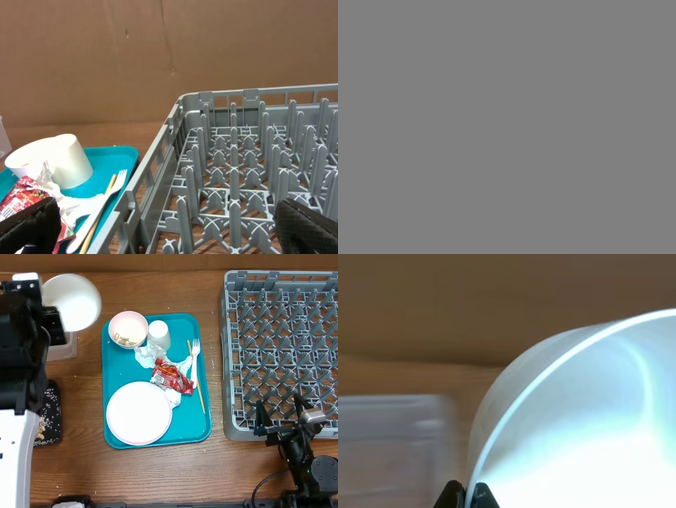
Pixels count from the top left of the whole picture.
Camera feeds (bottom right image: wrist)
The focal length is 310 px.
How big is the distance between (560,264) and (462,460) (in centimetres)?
30.7

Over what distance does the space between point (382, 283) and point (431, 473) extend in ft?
0.951

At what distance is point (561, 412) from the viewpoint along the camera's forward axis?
0.149 m

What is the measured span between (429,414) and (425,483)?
0.342ft

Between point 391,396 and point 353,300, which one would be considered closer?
point 391,396

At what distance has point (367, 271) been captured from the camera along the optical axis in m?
0.414

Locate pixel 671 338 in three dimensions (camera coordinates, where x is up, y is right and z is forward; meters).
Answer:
(0.017, 0.067, 0.134)

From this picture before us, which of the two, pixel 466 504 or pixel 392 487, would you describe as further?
pixel 392 487

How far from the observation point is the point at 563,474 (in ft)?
0.493

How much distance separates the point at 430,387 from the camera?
53.3 cm

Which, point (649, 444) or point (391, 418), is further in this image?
point (391, 418)

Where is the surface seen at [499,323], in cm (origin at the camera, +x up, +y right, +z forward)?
(9.1, -1.3, 49.0)

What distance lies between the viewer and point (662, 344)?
13.8 cm

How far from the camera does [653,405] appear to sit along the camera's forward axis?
0.157 m

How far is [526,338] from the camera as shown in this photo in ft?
1.692

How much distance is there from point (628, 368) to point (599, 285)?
317 mm

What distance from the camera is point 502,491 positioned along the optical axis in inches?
5.36
